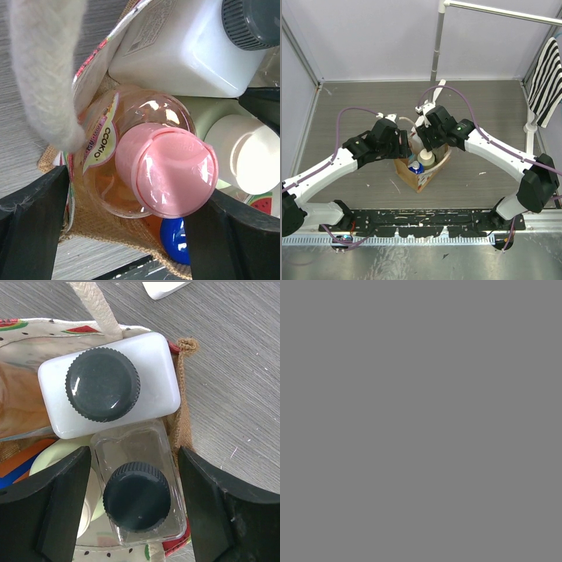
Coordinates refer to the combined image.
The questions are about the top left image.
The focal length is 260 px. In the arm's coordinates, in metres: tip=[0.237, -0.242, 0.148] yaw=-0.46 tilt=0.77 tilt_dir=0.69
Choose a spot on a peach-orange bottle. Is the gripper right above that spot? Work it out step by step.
Peach-orange bottle: at (110, 131)
Where the gripper would land: (76, 135)
Gap right in the image ≈ -0.015 m, ignoring height (the point only appears right of the landing spot because of the viewpoint)
Gap up in the image ≈ 0.028 m
Image right, in the arm's axes = (cos(yaw), sin(yaw)) = (cos(-0.46), sin(-0.46)) = (0.896, -0.444)
Image up, in the arm's axes = (-sin(yaw), cos(yaw)) = (0.444, 0.896)
Move = gap right * image right + gap up * image up = -0.015 * (0.896, -0.444) + 0.028 * (0.444, 0.896) = (-0.001, 0.032) m
Target = tip + move = (0.237, -0.242) + (-0.001, 0.032) = (0.236, -0.210) m
Distance to move = sqrt((-0.001)^2 + 0.032^2) = 0.032 m
Lined up (within 0.02 m)? 0.032 >= 0.02, so no
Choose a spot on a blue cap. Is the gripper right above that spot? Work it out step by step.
Blue cap: at (170, 240)
Where the gripper would land: (76, 135)
Gap right in the image ≈ 0.038 m
Gap up in the image ≈ -0.055 m
Image right, in the arm's axes = (cos(yaw), sin(yaw)) = (cos(-0.46), sin(-0.46)) = (0.896, -0.444)
Image up, in the arm's axes = (-sin(yaw), cos(yaw)) = (0.444, 0.896)
Move = gap right * image right + gap up * image up = 0.038 * (0.896, -0.444) + (-0.055) * (0.444, 0.896) = (0.010, -0.066) m
Target = tip + move = (0.237, -0.242) + (0.010, -0.066) = (0.247, -0.308) m
Distance to move = sqrt(0.010^2 + (-0.066)^2) = 0.067 m
Lined up (within 0.02 m)? 0.067 >= 0.02, so no
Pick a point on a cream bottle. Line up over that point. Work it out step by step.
Cream bottle: at (254, 155)
Where the gripper would land: (76, 135)
Gap right in the image ≈ 0.079 m
Gap up in the image ≈ 0.008 m, ignoring height (the point only appears below the landing spot because of the viewpoint)
Image right, in the arm's axes = (cos(yaw), sin(yaw)) = (cos(-0.46), sin(-0.46)) = (0.896, -0.444)
Image up, in the arm's axes = (-sin(yaw), cos(yaw)) = (0.444, 0.896)
Move = gap right * image right + gap up * image up = 0.079 * (0.896, -0.444) + 0.008 * (0.444, 0.896) = (0.074, -0.028) m
Target = tip + move = (0.237, -0.242) + (0.074, -0.028) = (0.311, -0.270) m
Distance to move = sqrt(0.074^2 + (-0.028)^2) = 0.079 m
Lined up to begin with (within 0.02 m)? 0.079 >= 0.02, so no
